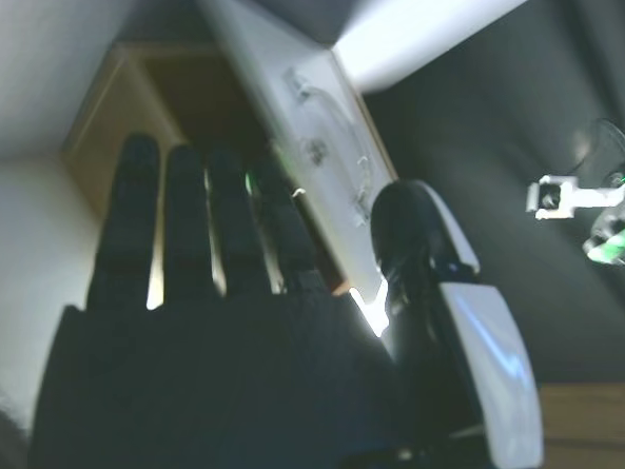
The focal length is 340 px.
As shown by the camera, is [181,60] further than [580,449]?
No

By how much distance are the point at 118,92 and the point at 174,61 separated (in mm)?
49

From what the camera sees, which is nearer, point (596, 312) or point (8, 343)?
point (8, 343)

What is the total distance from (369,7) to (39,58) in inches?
12.59

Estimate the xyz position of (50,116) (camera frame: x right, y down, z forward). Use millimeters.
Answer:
(-223, -101, 283)

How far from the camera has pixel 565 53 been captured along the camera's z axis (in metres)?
0.722

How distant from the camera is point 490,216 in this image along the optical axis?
902 mm

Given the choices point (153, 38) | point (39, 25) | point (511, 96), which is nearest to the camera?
point (39, 25)

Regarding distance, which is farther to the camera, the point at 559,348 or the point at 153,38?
the point at 559,348

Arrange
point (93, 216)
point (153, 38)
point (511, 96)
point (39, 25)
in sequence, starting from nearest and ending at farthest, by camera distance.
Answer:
point (39, 25) → point (153, 38) → point (93, 216) → point (511, 96)

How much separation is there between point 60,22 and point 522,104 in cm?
90.3

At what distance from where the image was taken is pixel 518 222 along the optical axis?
0.872 meters

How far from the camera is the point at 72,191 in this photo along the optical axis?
0.357m

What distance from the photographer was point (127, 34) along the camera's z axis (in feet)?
0.766

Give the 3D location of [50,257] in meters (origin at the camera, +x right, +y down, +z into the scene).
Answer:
(-0.256, 0.022, 0.319)

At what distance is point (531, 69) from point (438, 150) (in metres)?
0.272

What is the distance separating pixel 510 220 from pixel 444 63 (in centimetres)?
43.9

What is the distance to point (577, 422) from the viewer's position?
191.6 centimetres

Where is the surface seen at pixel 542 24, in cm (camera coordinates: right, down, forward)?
(50.7, -46.4, 72.9)

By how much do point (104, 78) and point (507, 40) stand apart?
0.862 m

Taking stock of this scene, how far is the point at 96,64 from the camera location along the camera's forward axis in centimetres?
24.9

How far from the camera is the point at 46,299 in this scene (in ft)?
1.004

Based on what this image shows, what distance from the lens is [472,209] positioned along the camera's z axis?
92.0 centimetres
